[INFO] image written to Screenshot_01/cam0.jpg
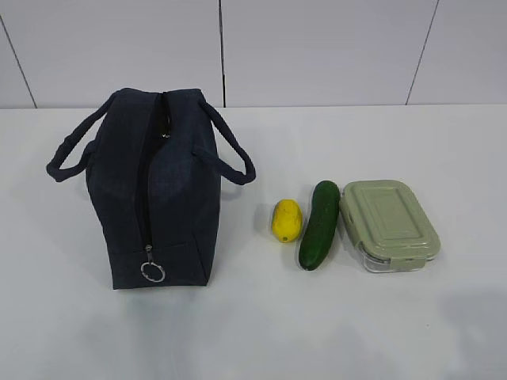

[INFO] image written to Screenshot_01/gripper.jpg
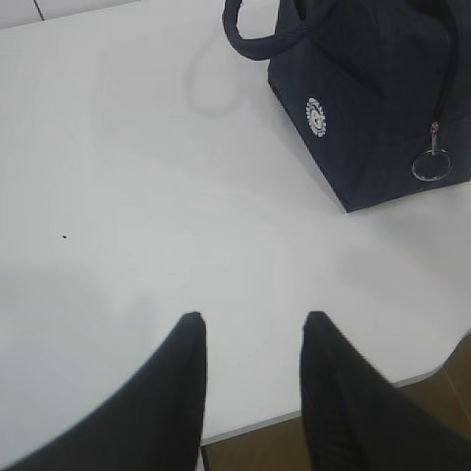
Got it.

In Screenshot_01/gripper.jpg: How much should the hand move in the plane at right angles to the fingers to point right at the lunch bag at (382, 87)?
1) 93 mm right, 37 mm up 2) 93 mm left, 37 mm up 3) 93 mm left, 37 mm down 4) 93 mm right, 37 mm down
1)
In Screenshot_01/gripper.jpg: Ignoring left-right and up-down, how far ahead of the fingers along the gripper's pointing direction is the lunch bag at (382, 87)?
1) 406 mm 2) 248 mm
2)
